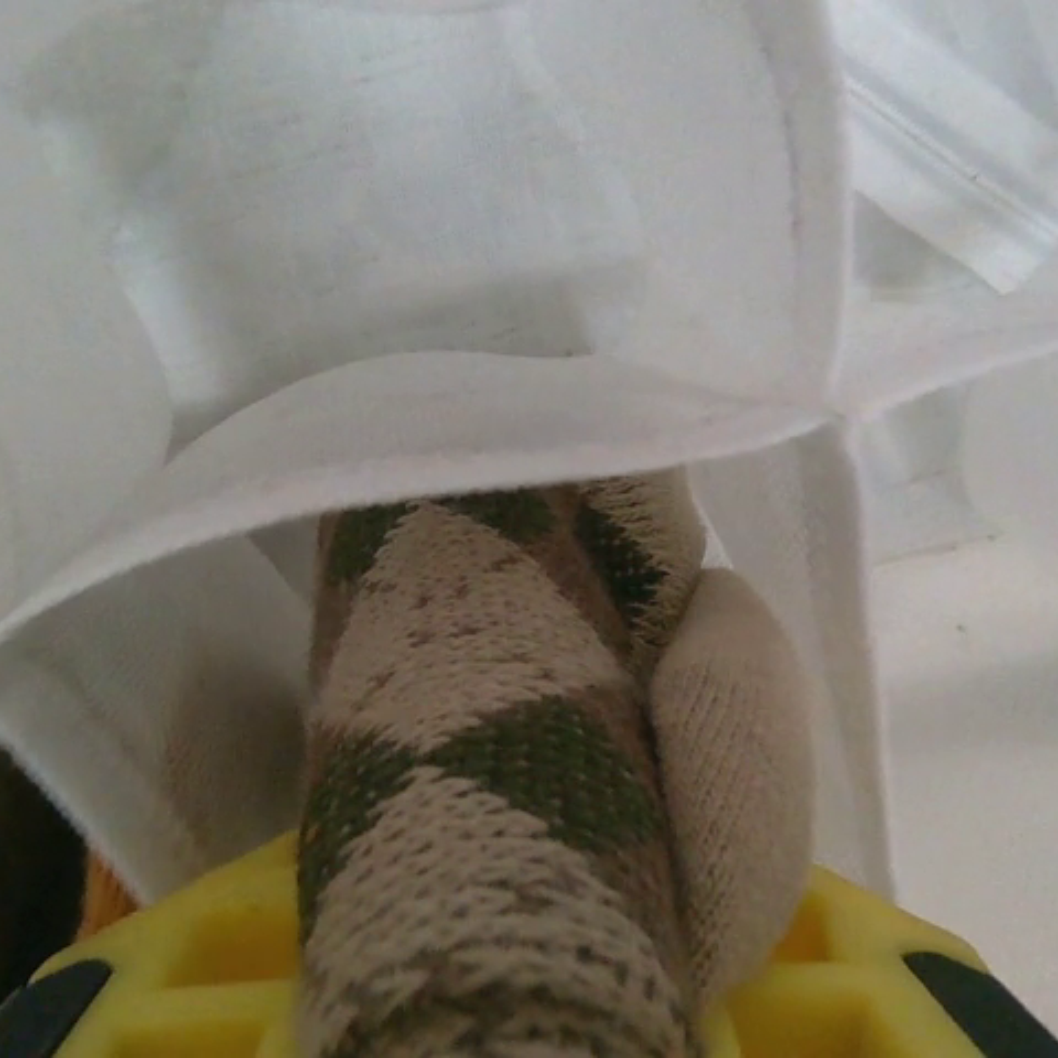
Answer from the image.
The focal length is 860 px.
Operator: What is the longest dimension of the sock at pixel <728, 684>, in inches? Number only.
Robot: 1.4
